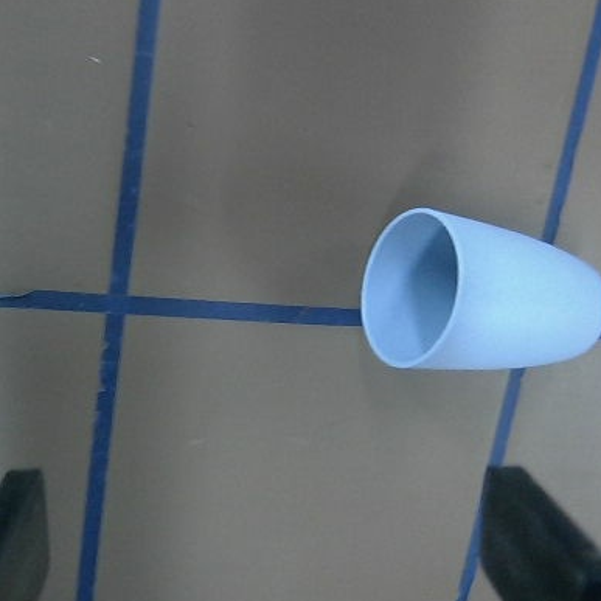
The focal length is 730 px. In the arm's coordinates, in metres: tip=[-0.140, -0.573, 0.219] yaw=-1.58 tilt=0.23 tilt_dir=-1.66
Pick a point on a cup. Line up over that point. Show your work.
Cup: at (465, 294)
Where the gripper would land: (142, 295)
Offset right in the picture ≈ 0.132 m
Offset up in the picture ≈ 0.008 m
Picture right, in the arm's axes = (cos(yaw), sin(yaw)) = (cos(-1.58), sin(-1.58)) = (-0.009, -1.000)
Picture up, in the arm's axes = (-sin(yaw), cos(yaw)) = (1.000, -0.009)
Move = offset right × picture right + offset up × picture up = 0.132 × (-0.009, -1.000) + 0.008 × (1.000, -0.009) = (0.007, -0.132) m
New position = tip + move = (-0.140, -0.573) + (0.007, -0.132) = (-0.133, -0.705) m
Distance to move = √(0.007² + (-0.132)²) = 0.132 m
Lined up to begin with (within 0.02 m)? 0.132 ≥ 0.02, so no
